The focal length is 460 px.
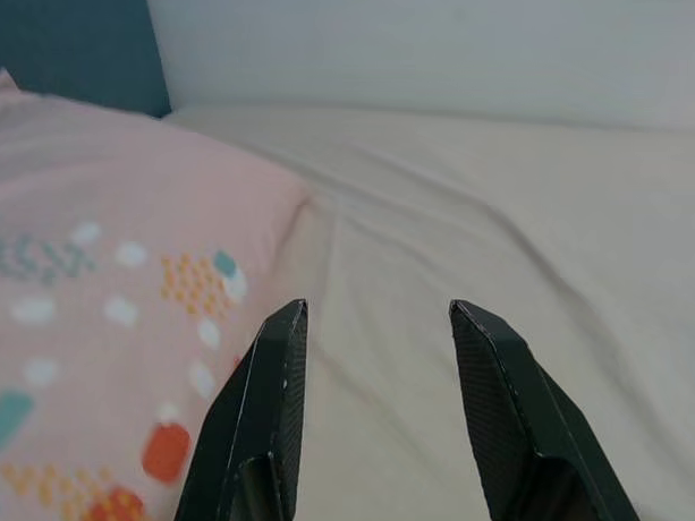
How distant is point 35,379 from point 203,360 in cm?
9.8

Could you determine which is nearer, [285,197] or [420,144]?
[285,197]

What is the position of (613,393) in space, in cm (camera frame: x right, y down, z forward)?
(22.7, 11.4, 39.7)

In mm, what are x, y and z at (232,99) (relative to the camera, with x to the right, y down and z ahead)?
(-231, -325, 924)

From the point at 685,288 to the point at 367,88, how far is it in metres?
0.633

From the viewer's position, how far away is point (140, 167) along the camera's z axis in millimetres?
417

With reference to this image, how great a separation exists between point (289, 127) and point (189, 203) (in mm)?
457

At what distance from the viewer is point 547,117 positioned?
889mm

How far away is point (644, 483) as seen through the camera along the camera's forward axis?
341mm

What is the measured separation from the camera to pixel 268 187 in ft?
1.748

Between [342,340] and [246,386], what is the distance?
0.360 metres

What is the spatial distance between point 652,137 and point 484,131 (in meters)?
0.295

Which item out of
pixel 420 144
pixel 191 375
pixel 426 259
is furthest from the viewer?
pixel 420 144

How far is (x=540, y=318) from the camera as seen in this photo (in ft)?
1.531

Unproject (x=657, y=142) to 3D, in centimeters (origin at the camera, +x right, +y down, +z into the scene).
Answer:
(53.5, -20.5, 80.0)

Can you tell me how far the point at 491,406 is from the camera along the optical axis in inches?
3.29

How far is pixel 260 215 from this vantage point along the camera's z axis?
1.567 ft

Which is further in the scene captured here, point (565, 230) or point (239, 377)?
point (565, 230)

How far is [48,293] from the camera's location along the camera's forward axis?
10.91 inches

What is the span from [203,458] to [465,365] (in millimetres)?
58

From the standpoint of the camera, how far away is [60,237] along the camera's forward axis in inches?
12.51

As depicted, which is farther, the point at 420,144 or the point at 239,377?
the point at 420,144

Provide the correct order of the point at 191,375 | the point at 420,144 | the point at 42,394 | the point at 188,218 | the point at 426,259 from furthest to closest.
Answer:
the point at 420,144
the point at 426,259
the point at 188,218
the point at 191,375
the point at 42,394
